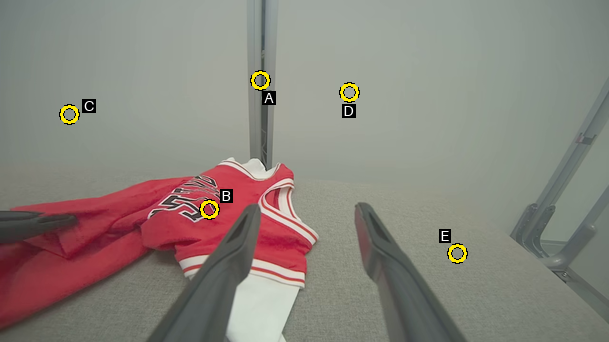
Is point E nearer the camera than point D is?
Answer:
Yep
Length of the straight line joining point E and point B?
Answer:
About 0.326 metres apart.
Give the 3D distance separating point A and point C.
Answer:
About 0.609 metres apart.
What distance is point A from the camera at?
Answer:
0.671 metres.
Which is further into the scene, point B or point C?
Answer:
Point C sits farther back.
